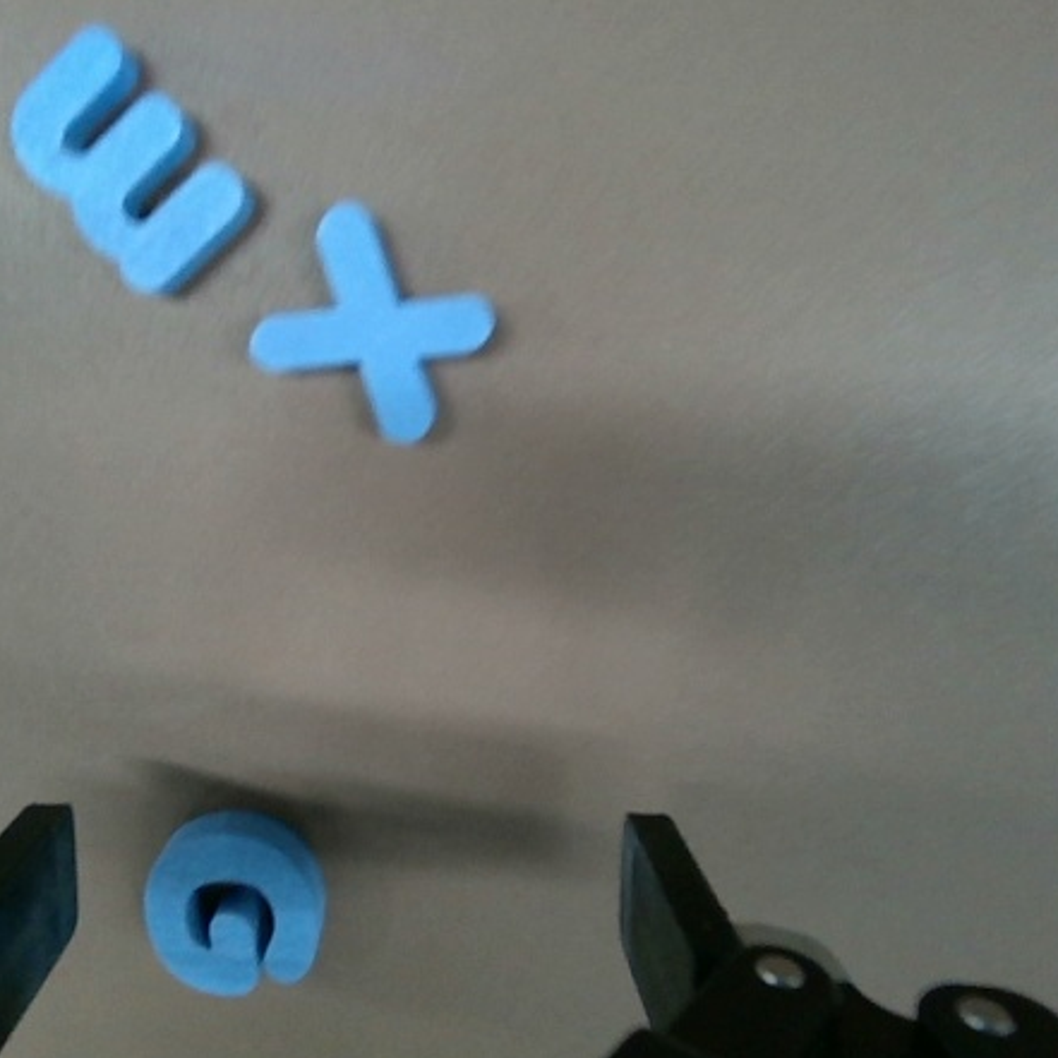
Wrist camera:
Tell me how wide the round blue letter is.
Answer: 0.032 m.
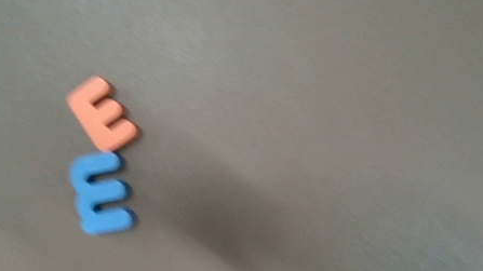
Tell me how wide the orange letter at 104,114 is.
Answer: 0.021 m.
